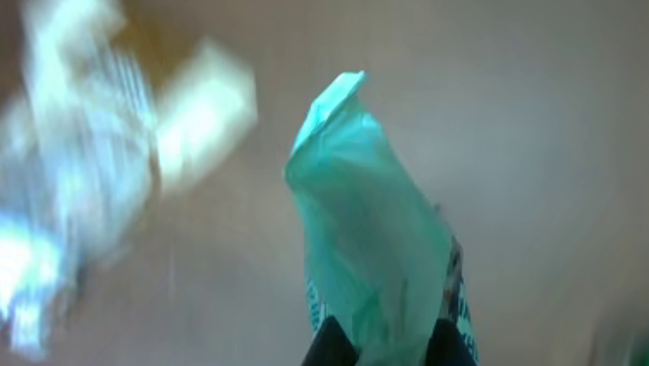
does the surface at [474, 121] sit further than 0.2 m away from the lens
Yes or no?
Yes
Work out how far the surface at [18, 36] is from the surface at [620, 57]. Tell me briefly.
About 0.456 m, straight-line.
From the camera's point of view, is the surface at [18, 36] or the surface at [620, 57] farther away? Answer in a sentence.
I'd go with the surface at [18, 36].
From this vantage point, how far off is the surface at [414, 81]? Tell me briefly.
About 0.405 m.
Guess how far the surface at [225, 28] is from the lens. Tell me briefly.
0.429 m from the camera.
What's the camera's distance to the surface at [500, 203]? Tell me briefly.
About 0.388 m from the camera.
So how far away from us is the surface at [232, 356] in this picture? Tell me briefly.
About 0.406 m.
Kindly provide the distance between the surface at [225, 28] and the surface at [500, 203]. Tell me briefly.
Looks like 0.243 m.
